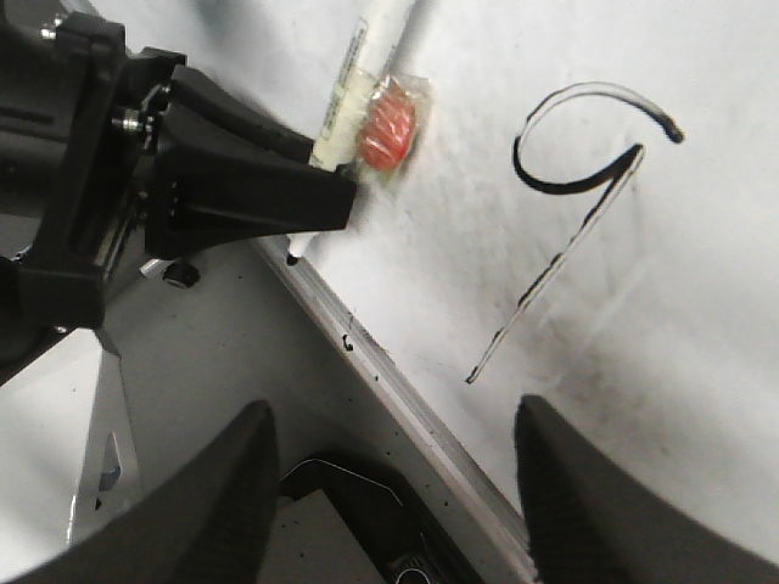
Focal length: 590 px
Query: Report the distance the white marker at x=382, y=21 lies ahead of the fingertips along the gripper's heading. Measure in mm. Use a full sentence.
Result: The forward offset of the white marker at x=382, y=21 from the gripper's fingertips along the tool axis is 114 millimetres.
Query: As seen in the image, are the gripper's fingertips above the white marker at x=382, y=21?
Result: No.
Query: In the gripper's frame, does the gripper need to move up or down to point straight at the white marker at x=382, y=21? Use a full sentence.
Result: For pointing at the white marker at x=382, y=21, the required vertical shift in the gripper frame is up.
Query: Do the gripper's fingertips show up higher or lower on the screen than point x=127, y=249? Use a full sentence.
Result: The gripper's fingertips are lower in the camera image.
